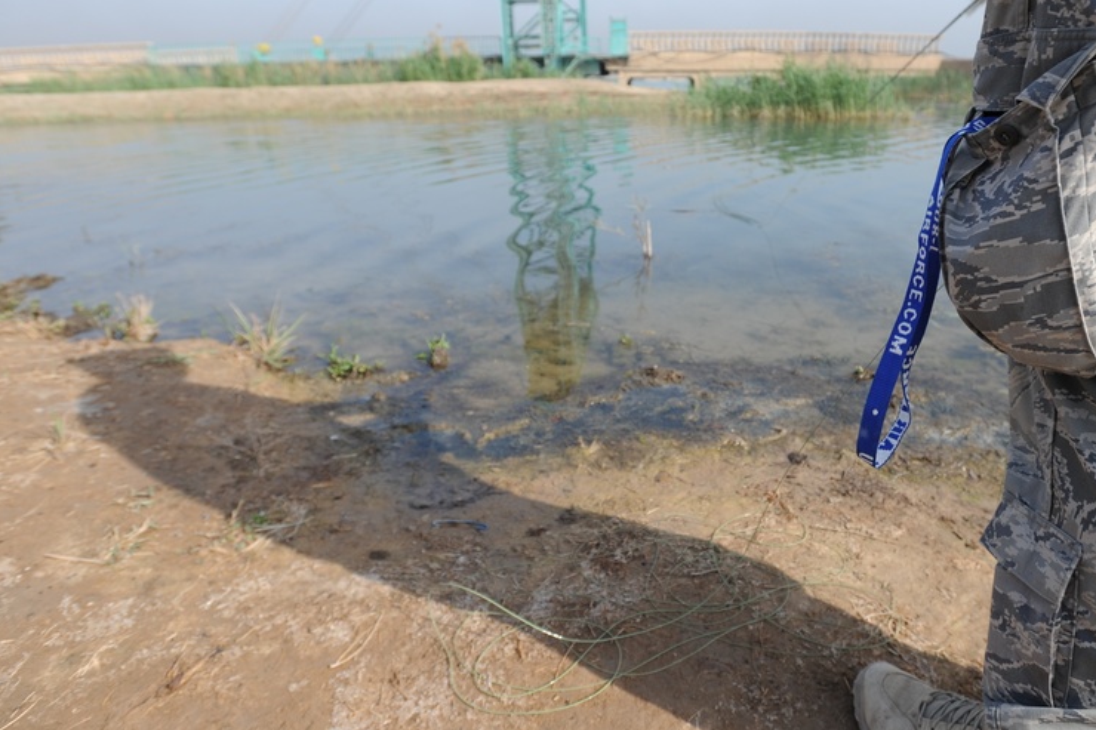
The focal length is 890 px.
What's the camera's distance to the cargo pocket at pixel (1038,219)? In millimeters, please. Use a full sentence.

The camera's distance to the cargo pocket at pixel (1038,219) comes out to 589 mm.

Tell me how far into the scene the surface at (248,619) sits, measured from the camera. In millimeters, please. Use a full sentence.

The camera sees the surface at (248,619) at a depth of 776 mm.

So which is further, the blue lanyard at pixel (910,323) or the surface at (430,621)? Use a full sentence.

Between the surface at (430,621) and the blue lanyard at pixel (910,323), the one that lies farther from the camera is the surface at (430,621).

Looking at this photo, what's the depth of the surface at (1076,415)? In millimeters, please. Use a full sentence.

The camera is separated from the surface at (1076,415) by 611 mm.

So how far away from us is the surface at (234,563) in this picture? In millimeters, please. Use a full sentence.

Measured from the camera, the surface at (234,563) is 826 mm away.

